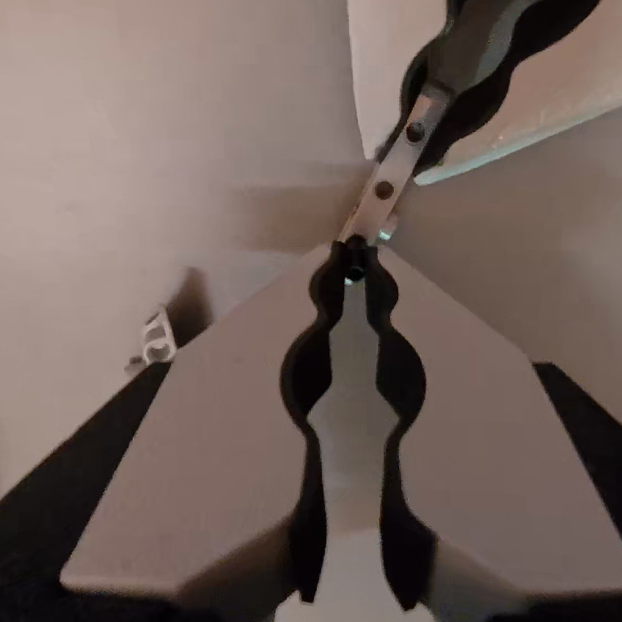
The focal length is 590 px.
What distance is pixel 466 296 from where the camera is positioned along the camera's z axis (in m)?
0.17

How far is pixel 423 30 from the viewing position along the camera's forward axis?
0.345 feet

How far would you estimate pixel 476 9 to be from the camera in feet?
0.46

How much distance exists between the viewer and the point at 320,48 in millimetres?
142

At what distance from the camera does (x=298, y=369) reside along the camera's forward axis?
0.323 ft
